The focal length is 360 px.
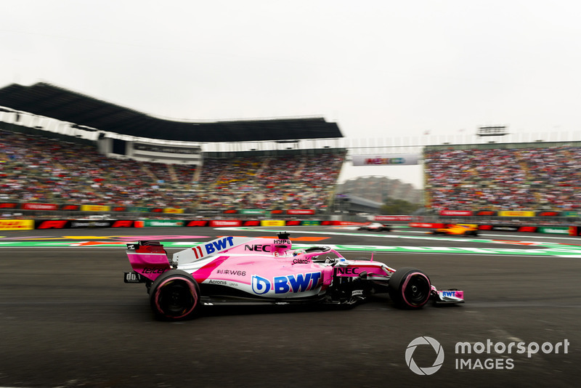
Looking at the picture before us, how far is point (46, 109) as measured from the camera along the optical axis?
33656 millimetres

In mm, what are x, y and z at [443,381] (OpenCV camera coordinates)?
(1465, 1800, 3430)

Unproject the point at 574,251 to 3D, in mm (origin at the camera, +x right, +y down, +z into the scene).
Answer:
(11673, 2376, 14727)

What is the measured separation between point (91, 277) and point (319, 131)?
34.8m

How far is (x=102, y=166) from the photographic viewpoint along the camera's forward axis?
37750 mm

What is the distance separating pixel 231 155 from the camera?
45.8 meters

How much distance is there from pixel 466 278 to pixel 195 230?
18.6 meters

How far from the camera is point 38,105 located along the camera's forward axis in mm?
32812

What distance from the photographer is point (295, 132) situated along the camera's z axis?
41500 mm

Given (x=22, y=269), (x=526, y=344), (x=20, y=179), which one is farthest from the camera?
(x=20, y=179)

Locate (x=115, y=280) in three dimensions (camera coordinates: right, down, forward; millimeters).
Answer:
(-3789, 1867, 7762)

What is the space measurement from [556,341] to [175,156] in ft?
145

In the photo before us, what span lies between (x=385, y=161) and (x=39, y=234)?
3176cm

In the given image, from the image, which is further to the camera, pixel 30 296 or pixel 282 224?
pixel 282 224

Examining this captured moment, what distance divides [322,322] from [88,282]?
532 centimetres

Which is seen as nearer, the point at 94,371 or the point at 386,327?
the point at 94,371

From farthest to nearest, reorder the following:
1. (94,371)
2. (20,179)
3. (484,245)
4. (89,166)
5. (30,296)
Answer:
(89,166) → (20,179) → (484,245) → (30,296) → (94,371)

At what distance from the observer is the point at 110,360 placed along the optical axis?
375cm

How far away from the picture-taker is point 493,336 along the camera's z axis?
15.2 feet

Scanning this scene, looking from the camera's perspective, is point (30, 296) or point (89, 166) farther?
point (89, 166)

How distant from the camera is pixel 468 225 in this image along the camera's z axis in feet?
79.1

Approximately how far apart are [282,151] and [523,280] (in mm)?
37586

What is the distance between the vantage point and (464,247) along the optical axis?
15.7 metres
